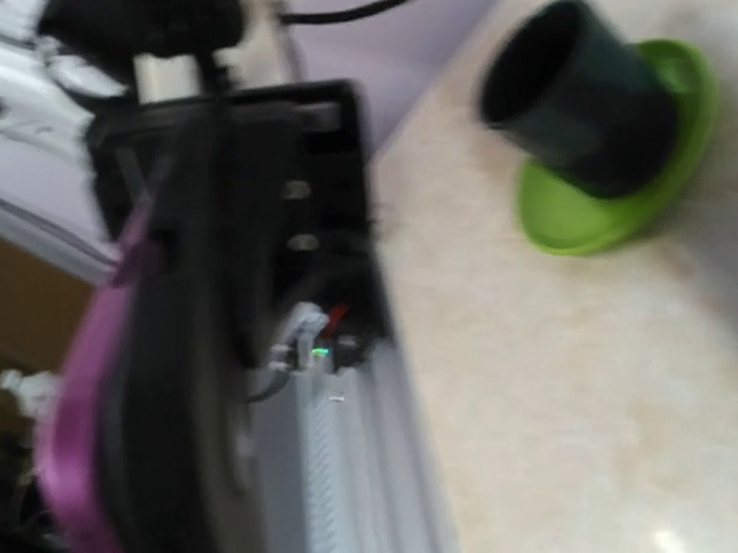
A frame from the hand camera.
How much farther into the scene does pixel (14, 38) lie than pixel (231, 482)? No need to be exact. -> 28 centimetres
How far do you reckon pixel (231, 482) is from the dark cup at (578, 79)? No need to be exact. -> 28 centimetres
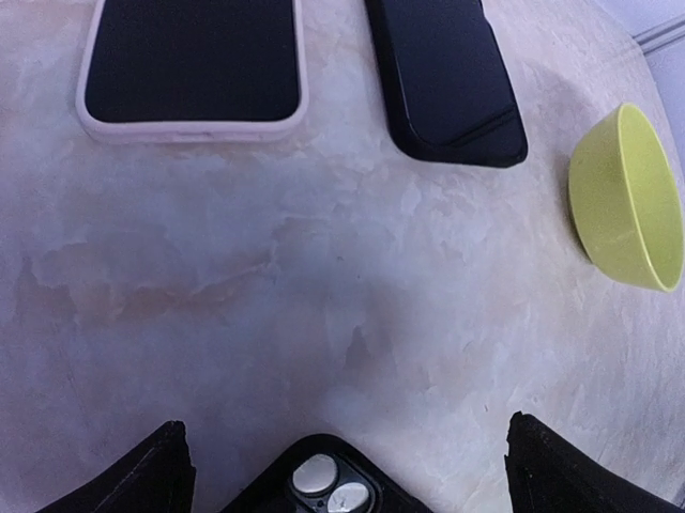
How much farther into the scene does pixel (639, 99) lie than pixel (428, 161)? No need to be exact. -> 17 centimetres
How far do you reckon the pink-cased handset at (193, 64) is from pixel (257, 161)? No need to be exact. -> 4 centimetres
